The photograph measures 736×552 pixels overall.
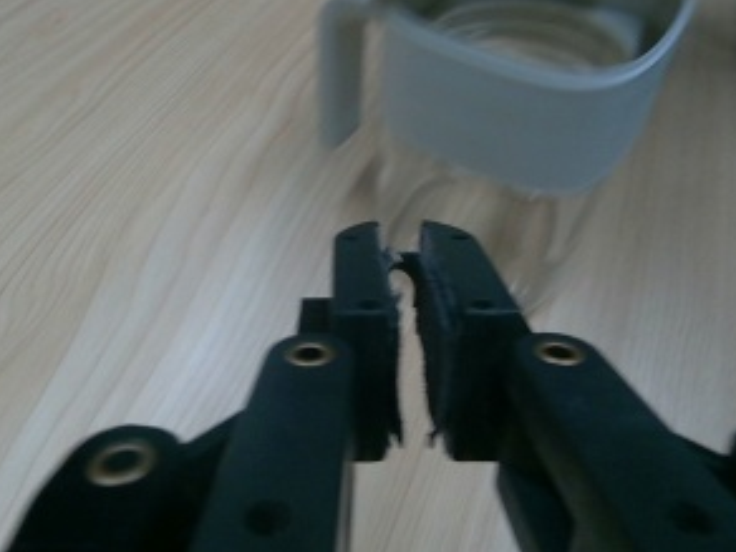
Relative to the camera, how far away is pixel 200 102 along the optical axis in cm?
29.6

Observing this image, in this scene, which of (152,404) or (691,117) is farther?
(691,117)

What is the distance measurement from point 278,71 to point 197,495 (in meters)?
0.288

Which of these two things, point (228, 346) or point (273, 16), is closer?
point (228, 346)

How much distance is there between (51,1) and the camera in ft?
1.205

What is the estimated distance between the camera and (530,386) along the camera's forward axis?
7.1 cm

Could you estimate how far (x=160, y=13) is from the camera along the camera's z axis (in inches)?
13.95

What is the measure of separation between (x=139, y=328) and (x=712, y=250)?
0.236m

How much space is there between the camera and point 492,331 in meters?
0.082

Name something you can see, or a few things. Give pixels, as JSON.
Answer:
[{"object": "container", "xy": [533, 89]}]

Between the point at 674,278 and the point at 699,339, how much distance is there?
0.029 m

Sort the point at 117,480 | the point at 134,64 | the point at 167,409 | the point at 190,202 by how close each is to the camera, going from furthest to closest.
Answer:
the point at 134,64 → the point at 190,202 → the point at 167,409 → the point at 117,480

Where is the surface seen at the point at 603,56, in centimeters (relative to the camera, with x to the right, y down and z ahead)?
(7.6, -7.1, 17.8)

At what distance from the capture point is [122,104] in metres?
0.296

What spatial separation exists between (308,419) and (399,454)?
0.124m

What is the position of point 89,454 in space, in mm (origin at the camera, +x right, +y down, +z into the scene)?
(-32, 21, 62)

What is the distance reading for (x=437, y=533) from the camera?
164 mm

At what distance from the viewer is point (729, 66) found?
0.315 metres
